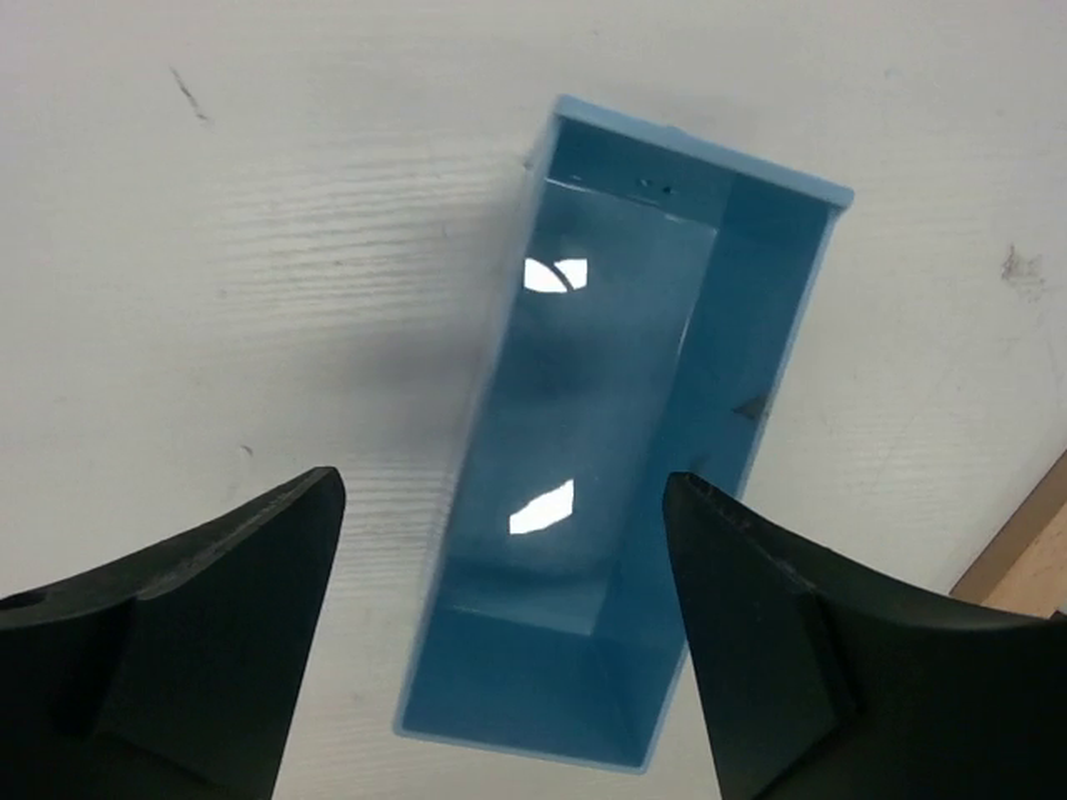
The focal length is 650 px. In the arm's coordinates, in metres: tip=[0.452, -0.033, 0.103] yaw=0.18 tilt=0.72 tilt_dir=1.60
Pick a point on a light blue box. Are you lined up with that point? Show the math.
Light blue box: at (669, 254)
Where the gripper would land if lowered straight down: (484, 420)
Offset right in the image ≈ 0.063 m
Offset up in the image ≈ 0.057 m
Image right, in the arm's axes = (cos(yaw), sin(yaw)) = (cos(0.18), sin(0.18)) = (0.984, 0.179)
Image up, in the arm's axes = (-sin(yaw), cos(yaw)) = (-0.179, 0.984)
Move = offset right × image right + offset up × image up = 0.063 × (0.984, 0.179) + 0.057 × (-0.179, 0.984) = (0.052, 0.067) m
New position = tip + move = (0.452, -0.033) + (0.052, 0.067) = (0.504, 0.034) m
Distance to move = √(0.052² + 0.067²) = 0.085 m
Lined up (within 0.02 m)? 0.085 ≥ 0.02, so no
